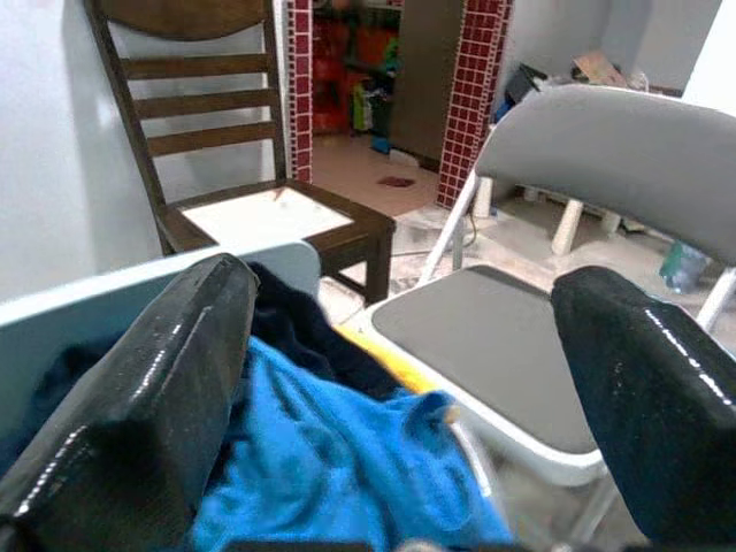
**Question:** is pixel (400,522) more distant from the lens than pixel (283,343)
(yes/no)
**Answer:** no

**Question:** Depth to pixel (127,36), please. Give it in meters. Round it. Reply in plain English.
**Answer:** 0.97 meters, roughly.

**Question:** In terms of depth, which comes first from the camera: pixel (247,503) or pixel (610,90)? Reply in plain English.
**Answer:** Closer: pixel (247,503)

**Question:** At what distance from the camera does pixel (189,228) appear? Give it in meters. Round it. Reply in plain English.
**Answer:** Estimated at 0.96 meters.

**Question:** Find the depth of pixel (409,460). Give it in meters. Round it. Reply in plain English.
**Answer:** Close to 0.24 meters.

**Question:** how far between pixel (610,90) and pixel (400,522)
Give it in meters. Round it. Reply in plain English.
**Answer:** The distance is about 0.75 meters.

